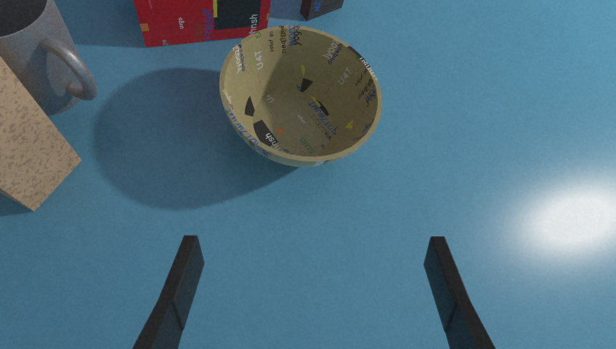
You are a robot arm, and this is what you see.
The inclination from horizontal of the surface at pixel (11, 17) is 88°.
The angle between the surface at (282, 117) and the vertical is 90°.
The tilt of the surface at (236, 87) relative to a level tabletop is 65°.
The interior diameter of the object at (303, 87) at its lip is 126mm.
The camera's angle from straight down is 27°.
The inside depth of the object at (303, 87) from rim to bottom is 54mm.
